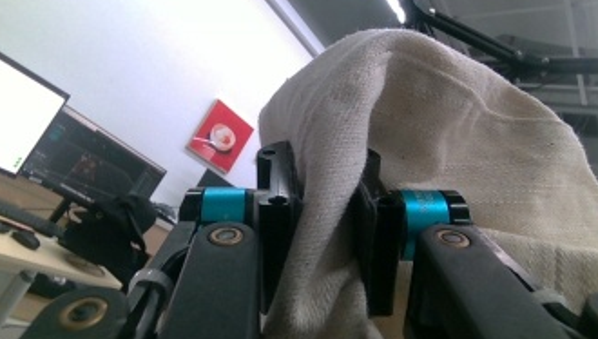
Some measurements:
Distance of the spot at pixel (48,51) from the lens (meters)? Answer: 2.442m
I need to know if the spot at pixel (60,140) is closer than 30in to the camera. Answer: Nope
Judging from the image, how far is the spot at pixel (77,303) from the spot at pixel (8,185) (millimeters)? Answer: 2434mm
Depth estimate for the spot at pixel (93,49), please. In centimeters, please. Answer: 263.4cm
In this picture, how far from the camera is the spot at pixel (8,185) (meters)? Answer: 1.976m
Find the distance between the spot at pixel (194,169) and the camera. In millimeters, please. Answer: 3400mm
